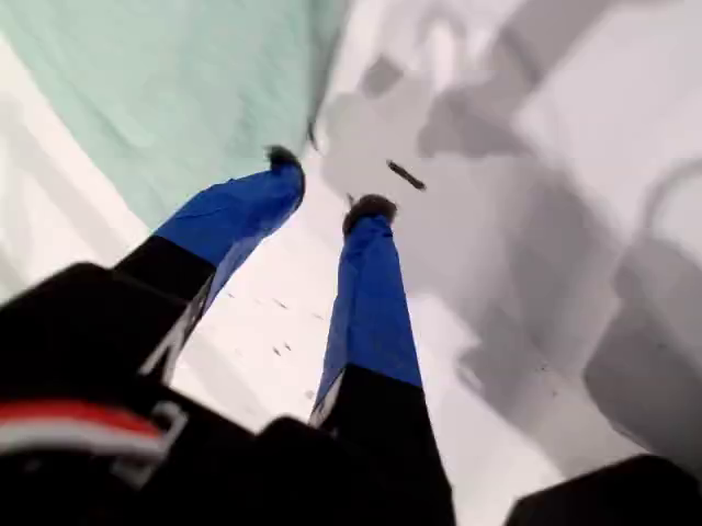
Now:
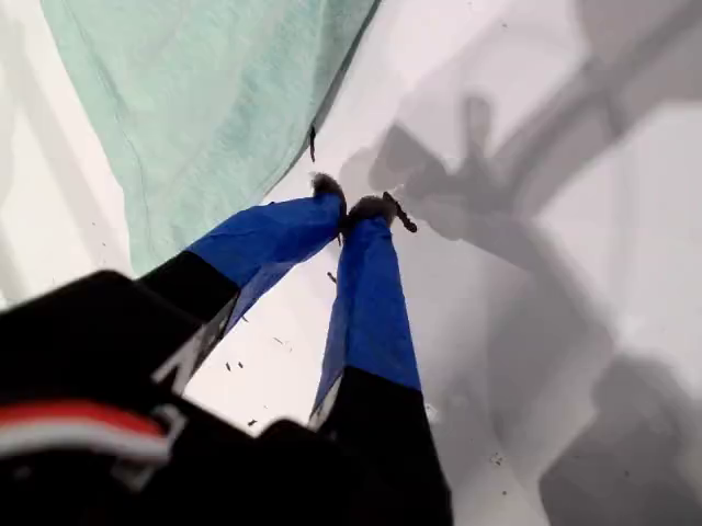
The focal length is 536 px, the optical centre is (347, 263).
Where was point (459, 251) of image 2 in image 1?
[467, 189]
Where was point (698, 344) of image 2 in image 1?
out of view
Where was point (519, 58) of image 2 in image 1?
out of view
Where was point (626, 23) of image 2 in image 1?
out of view
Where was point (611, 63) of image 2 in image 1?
out of view
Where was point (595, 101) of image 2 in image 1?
out of view
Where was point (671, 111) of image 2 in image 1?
out of view
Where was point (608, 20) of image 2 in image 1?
out of view
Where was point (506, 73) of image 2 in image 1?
out of view
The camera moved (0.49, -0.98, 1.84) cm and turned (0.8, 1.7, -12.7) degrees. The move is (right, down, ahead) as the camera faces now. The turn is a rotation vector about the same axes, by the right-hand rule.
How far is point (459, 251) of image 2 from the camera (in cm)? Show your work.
In image 1: (467, 189)
Lens distortion: small
Corrected for the turn = (467, 189) rotated by (-0.8, -1.7, 12.7) degrees = (463, 223)
Parallax in y = 223 − 251 = -28 px
Pixels from centre = 223 − 263 = -40 px
Depth = (focal length × move down − pixels from centre × move ahead) / parallax = (536 × (-0.98) − (-40) × 1.84) / (-28) = (-525.28 − (-73.6)) / (-28) = -451.68 / (-28) = 16.1 cm
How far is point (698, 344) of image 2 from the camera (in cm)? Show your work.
In image 1: out of view, so can't triangulate
Estimated depth ≈ 12.7 cm
